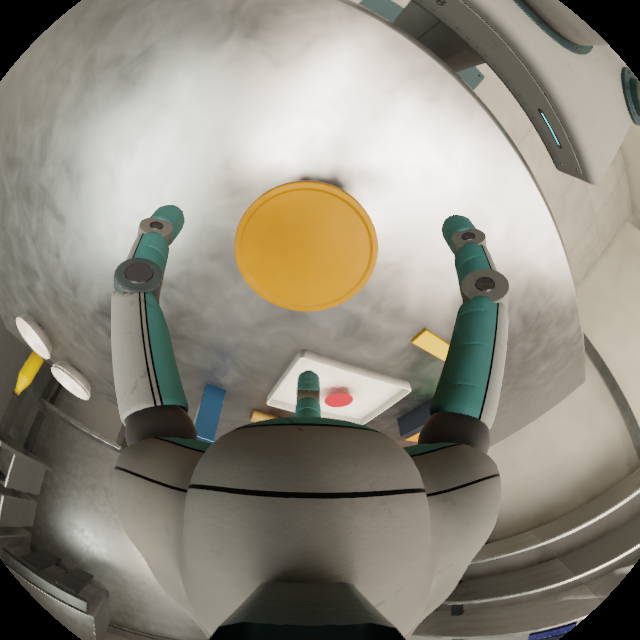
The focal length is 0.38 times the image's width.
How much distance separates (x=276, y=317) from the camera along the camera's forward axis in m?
0.308

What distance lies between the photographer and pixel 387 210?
218 mm

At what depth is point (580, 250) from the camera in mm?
1007

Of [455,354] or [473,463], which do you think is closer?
[473,463]

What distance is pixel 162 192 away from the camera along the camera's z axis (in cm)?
19.1

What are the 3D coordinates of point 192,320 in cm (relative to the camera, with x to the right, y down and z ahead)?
(-18.1, 0.1, 31.0)

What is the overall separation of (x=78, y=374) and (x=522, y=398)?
129.7 centimetres

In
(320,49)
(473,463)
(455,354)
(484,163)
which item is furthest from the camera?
(484,163)

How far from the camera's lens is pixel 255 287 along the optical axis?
21.8 centimetres

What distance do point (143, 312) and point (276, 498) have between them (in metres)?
0.075

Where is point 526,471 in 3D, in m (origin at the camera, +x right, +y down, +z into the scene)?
(1.579, 1.159, 1.087)

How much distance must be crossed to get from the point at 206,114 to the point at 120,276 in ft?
0.624

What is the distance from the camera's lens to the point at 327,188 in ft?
0.526

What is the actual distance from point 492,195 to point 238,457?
30.6 centimetres

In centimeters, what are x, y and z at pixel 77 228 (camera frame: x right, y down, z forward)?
(-33.8, -12.8, 19.5)

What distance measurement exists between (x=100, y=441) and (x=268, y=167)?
2790mm

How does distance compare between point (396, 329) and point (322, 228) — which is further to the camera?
point (396, 329)

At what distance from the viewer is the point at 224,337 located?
1.090 ft

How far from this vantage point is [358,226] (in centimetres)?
18.3

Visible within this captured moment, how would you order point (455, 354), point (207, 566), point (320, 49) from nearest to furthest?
point (207, 566) < point (455, 354) < point (320, 49)

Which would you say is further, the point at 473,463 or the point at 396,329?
the point at 396,329

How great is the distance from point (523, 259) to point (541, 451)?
1936 mm

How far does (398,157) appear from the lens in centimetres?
18.1
